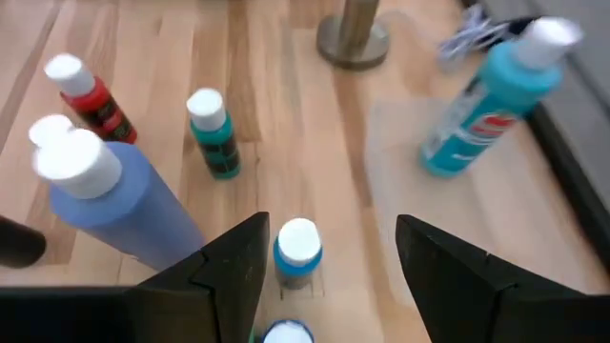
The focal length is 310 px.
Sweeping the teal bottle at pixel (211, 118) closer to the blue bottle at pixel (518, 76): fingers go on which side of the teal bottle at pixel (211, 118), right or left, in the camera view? left
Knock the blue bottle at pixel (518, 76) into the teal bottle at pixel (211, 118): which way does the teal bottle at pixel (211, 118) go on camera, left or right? left
